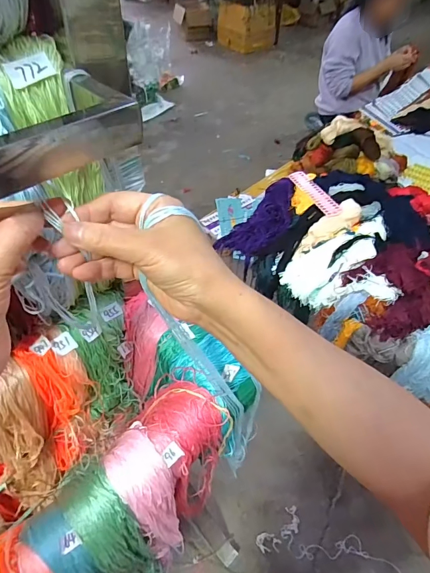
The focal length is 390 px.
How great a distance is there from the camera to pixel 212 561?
111.1 cm

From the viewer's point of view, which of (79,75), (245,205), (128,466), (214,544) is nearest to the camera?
(79,75)

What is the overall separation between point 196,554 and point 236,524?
0.475 ft

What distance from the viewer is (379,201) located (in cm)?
117.8

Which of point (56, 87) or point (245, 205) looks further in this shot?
point (245, 205)

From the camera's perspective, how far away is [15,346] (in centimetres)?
45.3

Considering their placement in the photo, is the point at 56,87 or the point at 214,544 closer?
the point at 56,87

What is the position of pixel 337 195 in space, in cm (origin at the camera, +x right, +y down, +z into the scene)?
(38.2, -28.4, 120.4)

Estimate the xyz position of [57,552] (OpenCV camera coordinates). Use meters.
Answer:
(-0.145, 0.245, 0.355)

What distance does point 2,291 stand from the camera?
0.811 feet

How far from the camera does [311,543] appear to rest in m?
1.166

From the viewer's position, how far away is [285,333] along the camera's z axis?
28.7 cm

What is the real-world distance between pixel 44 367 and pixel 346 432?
13.46 inches

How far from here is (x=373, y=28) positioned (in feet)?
5.814

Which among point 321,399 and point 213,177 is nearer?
point 321,399

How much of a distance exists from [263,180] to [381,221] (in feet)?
1.594

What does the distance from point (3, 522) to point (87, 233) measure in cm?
50.2

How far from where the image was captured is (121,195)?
299mm

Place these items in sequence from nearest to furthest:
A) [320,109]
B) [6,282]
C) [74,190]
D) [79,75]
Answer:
[6,282]
[79,75]
[74,190]
[320,109]

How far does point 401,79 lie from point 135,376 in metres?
1.887

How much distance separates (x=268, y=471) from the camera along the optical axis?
1.246 m

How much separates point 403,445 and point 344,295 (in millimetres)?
773

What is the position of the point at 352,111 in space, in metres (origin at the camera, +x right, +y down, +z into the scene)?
(0.628, -0.797, 1.761)
